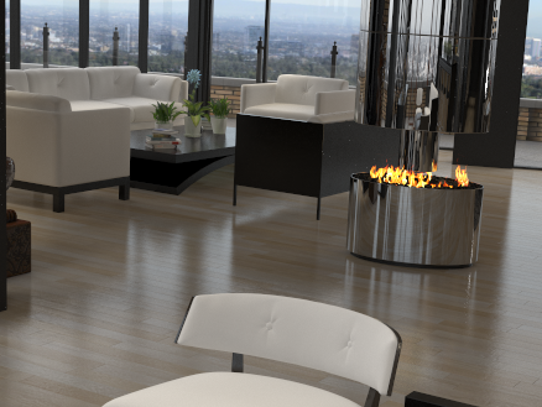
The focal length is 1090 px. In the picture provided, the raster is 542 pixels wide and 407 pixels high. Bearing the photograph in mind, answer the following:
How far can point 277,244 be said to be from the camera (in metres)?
7.55

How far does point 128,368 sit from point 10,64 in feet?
22.1

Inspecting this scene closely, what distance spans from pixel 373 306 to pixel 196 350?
1.30 meters

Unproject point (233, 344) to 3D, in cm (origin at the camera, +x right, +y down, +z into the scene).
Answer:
(-13, 47, 365)

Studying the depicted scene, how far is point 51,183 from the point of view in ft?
27.1

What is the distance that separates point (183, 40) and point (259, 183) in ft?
16.4

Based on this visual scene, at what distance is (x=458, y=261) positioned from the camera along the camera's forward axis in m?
7.03

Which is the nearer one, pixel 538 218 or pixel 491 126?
pixel 538 218

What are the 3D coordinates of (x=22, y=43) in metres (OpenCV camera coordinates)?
(-2.47, -1.59, 11.13)

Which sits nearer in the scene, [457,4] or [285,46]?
[457,4]

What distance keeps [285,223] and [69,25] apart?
4.49 metres

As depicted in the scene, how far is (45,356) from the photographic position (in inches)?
197

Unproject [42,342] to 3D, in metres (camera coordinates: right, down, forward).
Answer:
(-1.08, 0.66, 5.22)

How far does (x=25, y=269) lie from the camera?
6.45m

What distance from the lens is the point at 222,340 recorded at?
3642 mm

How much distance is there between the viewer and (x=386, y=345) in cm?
326

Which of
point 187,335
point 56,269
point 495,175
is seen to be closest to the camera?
point 187,335

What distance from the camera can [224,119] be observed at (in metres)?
10.6

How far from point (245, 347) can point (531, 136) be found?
345 inches

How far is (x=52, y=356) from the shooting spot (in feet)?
16.4

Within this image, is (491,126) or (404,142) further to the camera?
(491,126)

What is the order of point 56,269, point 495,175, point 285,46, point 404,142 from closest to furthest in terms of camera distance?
point 56,269 → point 404,142 → point 495,175 → point 285,46

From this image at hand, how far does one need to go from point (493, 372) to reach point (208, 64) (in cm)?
906
